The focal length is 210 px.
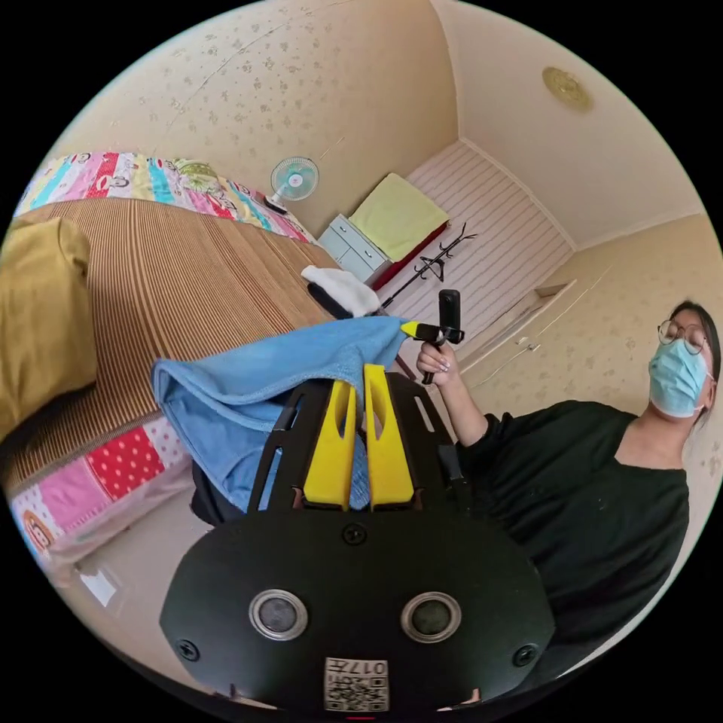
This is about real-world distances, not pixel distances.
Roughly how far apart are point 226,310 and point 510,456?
68.6 centimetres

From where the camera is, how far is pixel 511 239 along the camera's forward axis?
6.107 feet

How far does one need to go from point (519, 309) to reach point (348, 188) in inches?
91.34

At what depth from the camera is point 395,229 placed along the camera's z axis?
6.494 feet

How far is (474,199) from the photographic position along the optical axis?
1.84 m

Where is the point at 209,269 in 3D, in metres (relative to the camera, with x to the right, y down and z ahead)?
(-0.437, -0.277, 0.455)

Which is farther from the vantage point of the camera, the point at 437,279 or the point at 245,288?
the point at 437,279

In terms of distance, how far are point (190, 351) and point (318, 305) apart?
55.6 centimetres

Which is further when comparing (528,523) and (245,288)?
(245,288)

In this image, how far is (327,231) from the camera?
207.6 centimetres

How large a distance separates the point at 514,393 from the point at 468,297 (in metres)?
1.67

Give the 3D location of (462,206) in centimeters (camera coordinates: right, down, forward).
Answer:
(111.9, -191.6, 191.3)

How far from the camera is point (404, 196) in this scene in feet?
6.00

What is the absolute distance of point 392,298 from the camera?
2.39m

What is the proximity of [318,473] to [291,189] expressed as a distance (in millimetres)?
1783

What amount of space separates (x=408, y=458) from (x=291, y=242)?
127.3 cm

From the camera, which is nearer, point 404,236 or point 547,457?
point 547,457

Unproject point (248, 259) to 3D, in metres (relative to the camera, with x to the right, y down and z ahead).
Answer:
(-0.419, -0.391, 0.626)

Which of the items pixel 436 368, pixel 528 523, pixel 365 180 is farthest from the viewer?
pixel 365 180

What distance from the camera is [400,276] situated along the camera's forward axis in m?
2.37

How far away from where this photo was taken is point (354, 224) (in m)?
2.07

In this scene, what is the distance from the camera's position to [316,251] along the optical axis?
1.20 metres

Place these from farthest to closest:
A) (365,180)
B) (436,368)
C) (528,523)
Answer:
(365,180) → (436,368) → (528,523)
